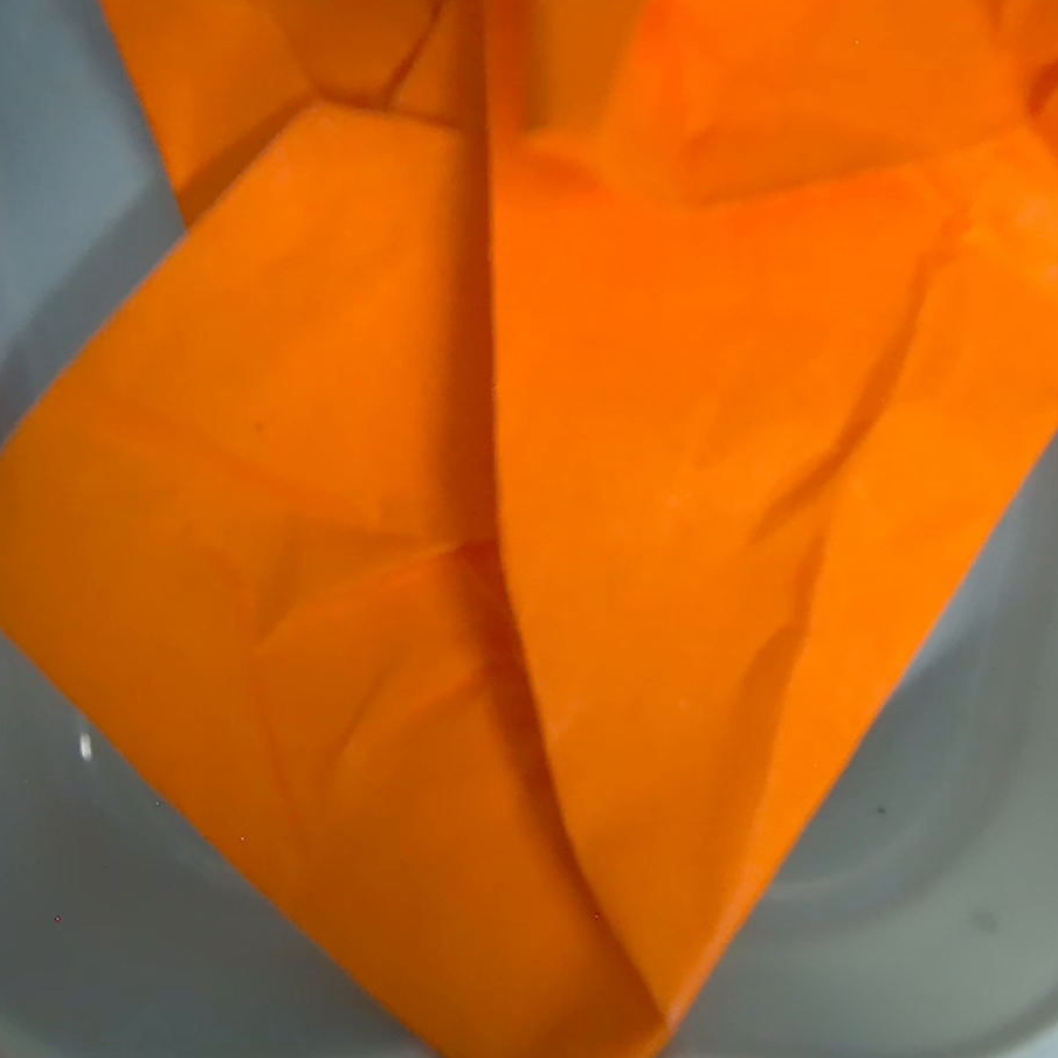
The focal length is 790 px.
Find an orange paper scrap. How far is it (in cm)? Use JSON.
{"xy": [478, 529], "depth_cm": 7.0}
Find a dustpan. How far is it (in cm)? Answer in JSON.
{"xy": [2, 270], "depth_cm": 7.7}
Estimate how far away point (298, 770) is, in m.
0.070
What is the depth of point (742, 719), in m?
0.069
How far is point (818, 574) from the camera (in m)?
0.069
